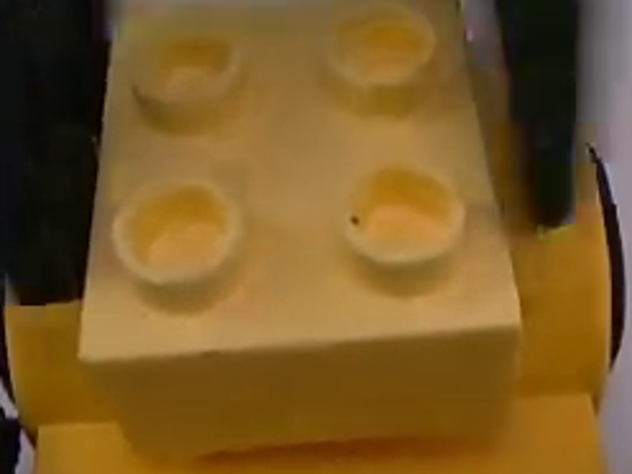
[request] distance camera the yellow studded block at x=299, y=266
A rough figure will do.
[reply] About 77 mm
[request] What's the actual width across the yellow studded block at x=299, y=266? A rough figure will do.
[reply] About 32 mm
